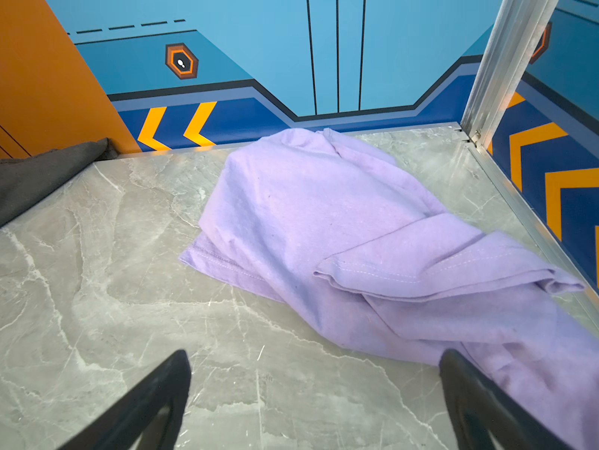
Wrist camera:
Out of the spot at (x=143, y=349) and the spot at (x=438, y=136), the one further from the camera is the spot at (x=438, y=136).
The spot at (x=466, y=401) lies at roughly seventy-seven millimetres from the camera.
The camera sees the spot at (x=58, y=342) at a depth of two hundred fifty-one millimetres.
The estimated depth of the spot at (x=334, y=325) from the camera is two hundred millimetres.
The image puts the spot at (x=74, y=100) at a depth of four hundred fourteen millimetres.
